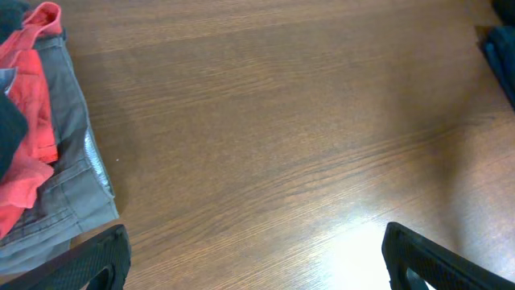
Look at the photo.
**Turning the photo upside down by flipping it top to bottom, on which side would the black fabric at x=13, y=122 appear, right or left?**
Left

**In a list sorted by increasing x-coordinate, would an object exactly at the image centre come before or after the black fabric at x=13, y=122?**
After

